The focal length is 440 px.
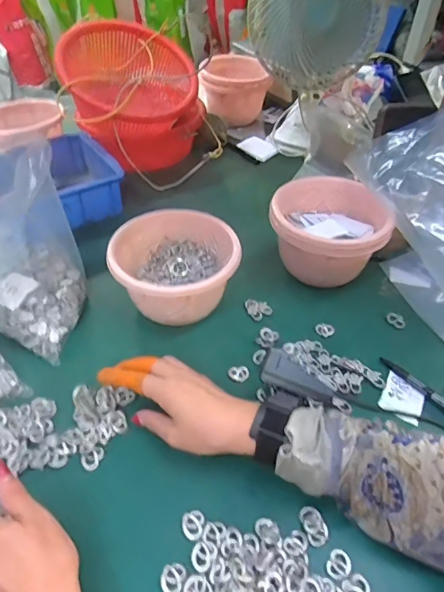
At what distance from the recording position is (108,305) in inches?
21.71

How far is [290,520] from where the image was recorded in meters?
0.375

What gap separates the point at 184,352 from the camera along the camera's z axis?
518mm

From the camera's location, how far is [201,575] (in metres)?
0.341

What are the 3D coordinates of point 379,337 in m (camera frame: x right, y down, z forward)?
(0.191, 0.050, 0.530)

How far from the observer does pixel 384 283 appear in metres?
0.599

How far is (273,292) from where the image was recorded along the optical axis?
57.0 centimetres

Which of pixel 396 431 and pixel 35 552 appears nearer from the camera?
pixel 35 552

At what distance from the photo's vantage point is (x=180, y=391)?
39.2 centimetres

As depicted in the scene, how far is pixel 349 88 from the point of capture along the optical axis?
0.822 metres

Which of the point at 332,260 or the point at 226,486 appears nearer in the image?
the point at 226,486

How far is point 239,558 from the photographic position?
0.343m

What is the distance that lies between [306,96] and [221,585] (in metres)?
0.792

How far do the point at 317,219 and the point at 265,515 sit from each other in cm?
38.3

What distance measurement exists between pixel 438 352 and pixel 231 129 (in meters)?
0.631

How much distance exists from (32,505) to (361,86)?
0.842 m

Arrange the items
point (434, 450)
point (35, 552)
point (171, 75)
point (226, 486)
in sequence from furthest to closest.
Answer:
point (171, 75)
point (226, 486)
point (434, 450)
point (35, 552)

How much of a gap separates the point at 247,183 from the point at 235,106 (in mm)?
208

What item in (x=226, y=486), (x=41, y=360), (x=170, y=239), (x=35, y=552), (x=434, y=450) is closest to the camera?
(x=35, y=552)

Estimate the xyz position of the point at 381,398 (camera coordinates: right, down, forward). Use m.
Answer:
(0.170, 0.109, 0.467)

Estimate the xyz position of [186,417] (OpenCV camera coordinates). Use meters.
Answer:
(-0.031, 0.106, 0.383)

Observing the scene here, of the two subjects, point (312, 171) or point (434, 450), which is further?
point (312, 171)

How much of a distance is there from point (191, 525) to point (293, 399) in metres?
0.136
